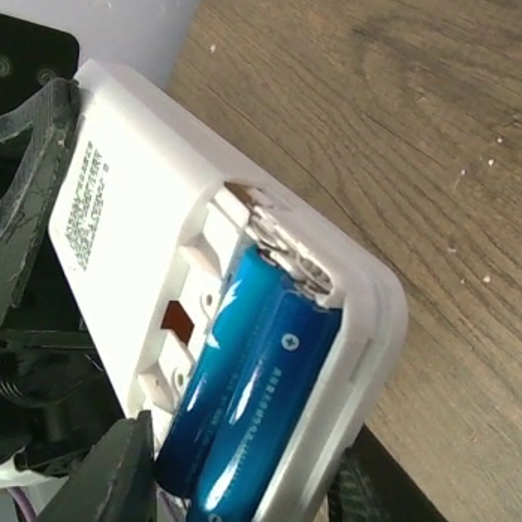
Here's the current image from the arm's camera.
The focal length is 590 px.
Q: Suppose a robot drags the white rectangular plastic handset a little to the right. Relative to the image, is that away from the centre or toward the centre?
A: toward the centre
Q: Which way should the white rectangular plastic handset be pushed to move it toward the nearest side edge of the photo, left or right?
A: left
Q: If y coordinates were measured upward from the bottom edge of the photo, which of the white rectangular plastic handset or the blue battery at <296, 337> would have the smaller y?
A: the blue battery
